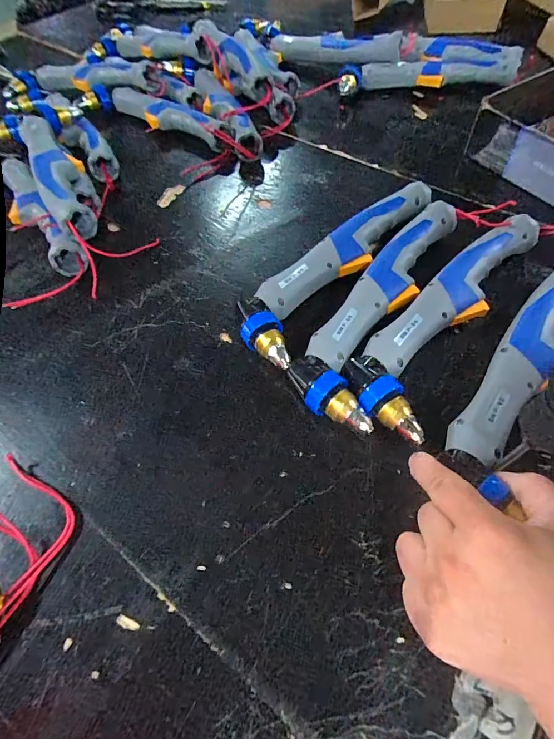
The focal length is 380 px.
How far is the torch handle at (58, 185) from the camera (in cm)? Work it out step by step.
Edge pixels: (20, 121), (95, 235)
Actual span ≈ 16.2 cm
Span in the image = √((95 − 20)² + (235 − 121)²) = 136 px
Depth = focal length × actual span / span in the image = 380 × 16.2 / 136 = 45.3 cm
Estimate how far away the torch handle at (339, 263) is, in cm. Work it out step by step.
Edge pixels: (418, 181), (264, 359)
Actual span ≈ 23.6 cm
Span in the image = √((418 − 264)² + (359 − 181)²) = 235 px
Depth = focal length × actual span / span in the image = 380 × 23.6 / 235 = 38.2 cm
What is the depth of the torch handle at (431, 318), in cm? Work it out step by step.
Edge pixels: (525, 214), (400, 434)
Actual span ≈ 22.8 cm
Span in the image = √((525 − 400)² + (434 − 214)²) = 253 px
Depth = focal length × actual span / span in the image = 380 × 22.8 / 253 = 34.2 cm
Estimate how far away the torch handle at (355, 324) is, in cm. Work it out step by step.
Edge pixels: (441, 201), (349, 426)
Actual span ≈ 22.8 cm
Span in the image = √((441 − 349)² + (426 − 201)²) = 243 px
Depth = focal length × actual span / span in the image = 380 × 22.8 / 243 = 35.7 cm
